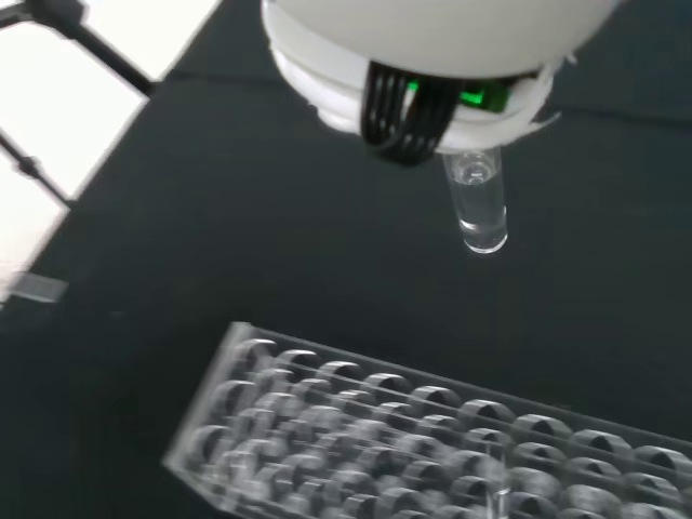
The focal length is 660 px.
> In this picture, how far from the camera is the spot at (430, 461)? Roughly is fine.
Roughly 14 inches from the viewpoint.
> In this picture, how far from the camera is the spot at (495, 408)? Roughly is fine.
Roughly 15 inches from the viewpoint.
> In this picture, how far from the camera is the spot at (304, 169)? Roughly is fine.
Roughly 20 inches from the viewpoint.
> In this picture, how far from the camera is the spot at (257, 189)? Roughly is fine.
Roughly 20 inches from the viewpoint.
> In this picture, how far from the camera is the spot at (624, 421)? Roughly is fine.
Roughly 14 inches from the viewpoint.
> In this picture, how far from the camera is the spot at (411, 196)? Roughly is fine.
Roughly 19 inches from the viewpoint.
